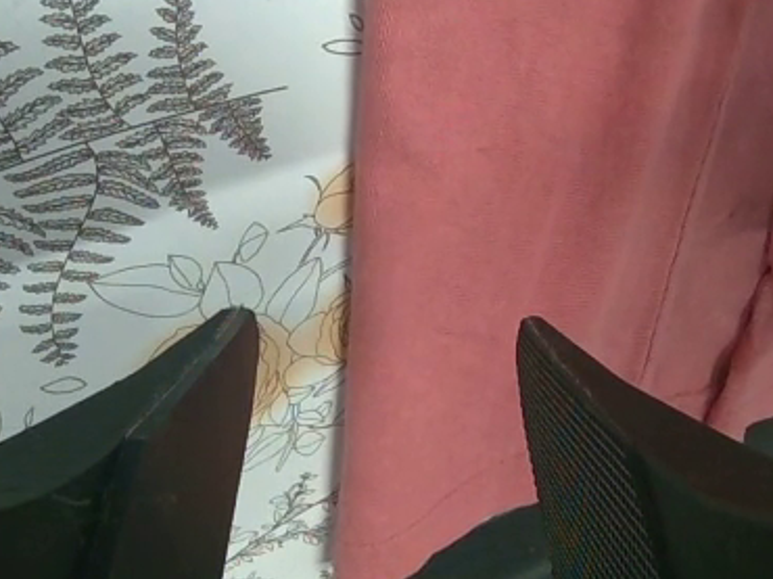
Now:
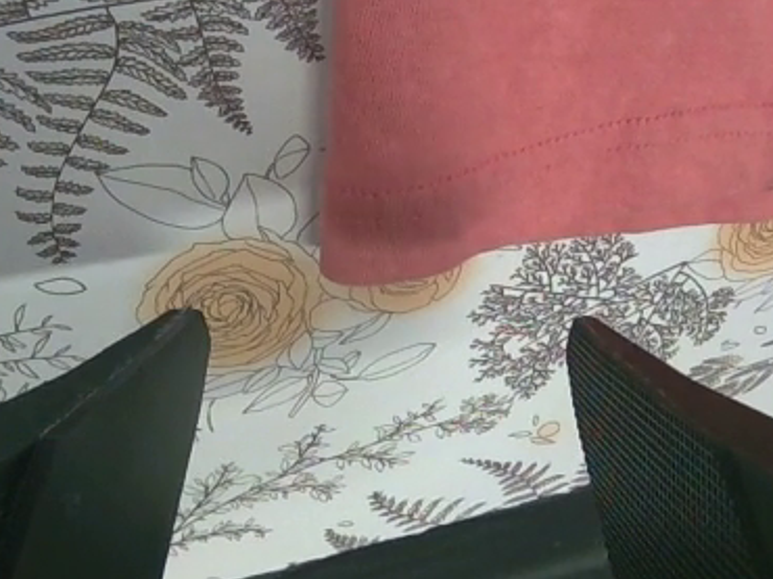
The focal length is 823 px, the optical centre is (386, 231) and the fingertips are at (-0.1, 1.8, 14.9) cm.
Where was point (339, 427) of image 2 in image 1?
[321, 472]
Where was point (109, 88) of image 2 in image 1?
[94, 208]
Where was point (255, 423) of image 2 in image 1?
[248, 481]
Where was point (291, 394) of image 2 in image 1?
[276, 449]
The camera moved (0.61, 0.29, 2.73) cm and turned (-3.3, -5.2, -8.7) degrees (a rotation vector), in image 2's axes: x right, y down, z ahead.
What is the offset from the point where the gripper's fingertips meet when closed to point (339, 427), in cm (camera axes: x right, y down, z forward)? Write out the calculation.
In image 1: (321, 472)
Lens distortion: small
Without the rotation = (321, 472) rotated by (3.3, 5.2, 8.7) degrees = (365, 414)
Shift in x = 365 - 339 = 26 px
Pixels from centre = 365 - 386 = -21 px
Depth = (focal length * move right - pixels from centre * move ahead) / shift = (823 * 0.61 - (-21) * 2.73) / 26 = (502.03 - (-57.33)) / 26 = 559.36 / 26 = 21.5 cm
Right of the camera = (x - centre x) * depth / focal length = (339 - 386) * 21.5 / 823 = -1.2 cm
Down from the camera = (y - centre y) * depth / focal length = (427 - 231) * 21.5 / 823 = 5.1 cm
From the fingertips = (right, down, depth) - fingertips = (-1.2, 5.1, 21.5) - (-0.1, 1.8, 14.9) = (-1.1, 3.3, 6.6) cm
Between the fingers? no
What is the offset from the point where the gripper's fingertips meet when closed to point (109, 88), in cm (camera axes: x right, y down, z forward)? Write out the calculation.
In image 1: (94, 208)
Lens distortion: small
Without the rotation = (94, 208) rotated by (3.3, 5.2, 8.7) degrees = (184, 124)
Shift in x = 184 - 109 = 75 px
Pixels from centre = 184 - 386 = -202 px
Depth = (focal length * move right - pixels from centre * move ahead) / shift = (823 * 0.61 - (-202) * 2.73) / 75 = (502.03 - (-551.46)) / 75 = 1053.49 / 75 = 14.0 cm
Right of the camera = (x - centre x) * depth / focal length = (109 - 386) * 14.0 / 823 = -4.7 cm
Down from the camera = (y - centre y) * depth / focal length = (88 - 231) * 14.0 / 823 = -2.4 cm
From the fingertips = (right, down, depth) - fingertips = (-4.7, -2.4, 14.0) - (-0.1, 1.8, 14.9) = (-4.6, -4.2, -0.9) cm
Between the fingers? no
